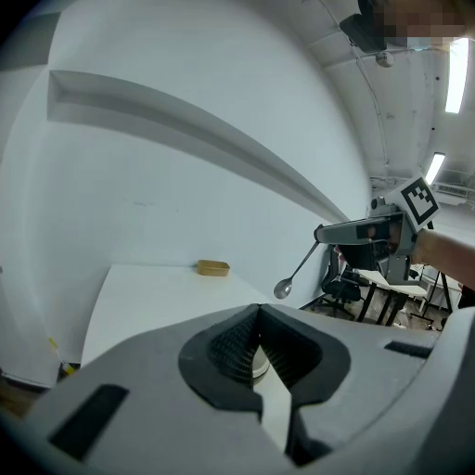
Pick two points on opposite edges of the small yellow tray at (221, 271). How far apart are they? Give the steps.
Physical size ≈ 16.2 cm
Edge pixels: (198, 267), (229, 269)
Size in pixels = sqrt((229 - 198)^2 + (269 - 267)^2) = 31 px
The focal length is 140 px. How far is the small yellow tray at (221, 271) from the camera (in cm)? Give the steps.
Distance = focal length * physical size / size in pixels = 140 * 16.2 / 31 = 73.2 cm
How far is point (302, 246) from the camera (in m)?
1.492
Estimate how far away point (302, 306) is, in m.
2.002
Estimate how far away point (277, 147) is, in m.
0.779
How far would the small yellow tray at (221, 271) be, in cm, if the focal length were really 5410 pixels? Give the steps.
Distance = focal length * physical size / size in pixels = 5410 * 16.2 / 31 = 2827.2 cm
